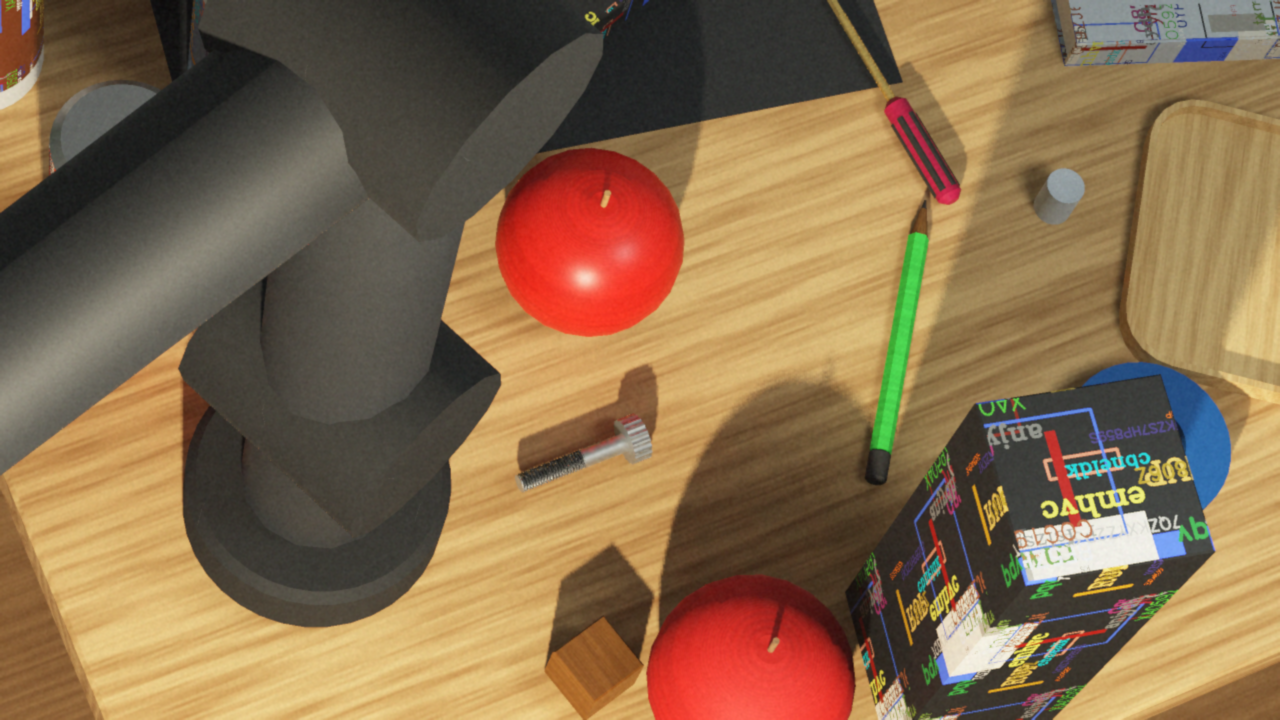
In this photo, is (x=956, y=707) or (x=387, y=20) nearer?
(x=387, y=20)

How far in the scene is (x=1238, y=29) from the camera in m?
1.412

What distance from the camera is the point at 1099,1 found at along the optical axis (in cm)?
140.6

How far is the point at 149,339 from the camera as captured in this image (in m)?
0.917

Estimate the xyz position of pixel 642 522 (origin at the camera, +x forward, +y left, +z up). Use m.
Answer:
(1.296, -0.001, -0.065)

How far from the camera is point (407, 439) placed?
1112 mm

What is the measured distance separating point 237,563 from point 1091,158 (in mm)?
421

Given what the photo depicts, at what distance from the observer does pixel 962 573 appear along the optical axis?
45.51 inches

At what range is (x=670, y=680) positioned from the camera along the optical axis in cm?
121.4

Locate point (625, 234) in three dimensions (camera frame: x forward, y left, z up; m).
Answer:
(1.269, 0.006, 0.049)

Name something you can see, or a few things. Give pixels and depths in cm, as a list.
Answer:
- bolt (622, 443): 129.4 cm
- pencil (898, 352): 133.6 cm

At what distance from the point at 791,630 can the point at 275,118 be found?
0.391 m

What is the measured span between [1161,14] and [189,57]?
421 millimetres

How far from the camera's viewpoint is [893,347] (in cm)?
133.7

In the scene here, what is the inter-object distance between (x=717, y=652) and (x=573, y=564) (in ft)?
0.330

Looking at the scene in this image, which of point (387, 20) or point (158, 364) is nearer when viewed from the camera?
point (387, 20)

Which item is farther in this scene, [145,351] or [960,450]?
[960,450]

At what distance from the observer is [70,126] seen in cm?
117.5
